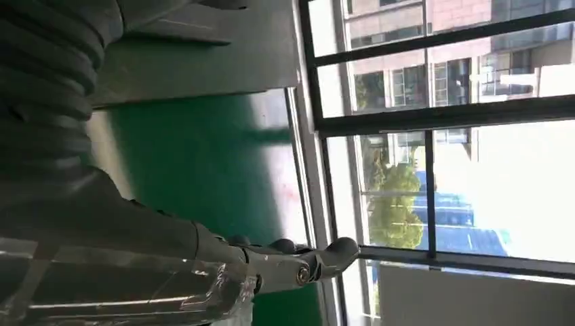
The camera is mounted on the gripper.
proximity winner the belt seen at (204, 164) vs pixel (409, 152): The belt seen at (204, 164)
closer to camera (pixel (434, 16) vs pixel (347, 106)): Pixel (434, 16)
sensor-to-pixel (388, 49) distance: 7.5 feet
depth of pixel (523, 213): 7.1 feet
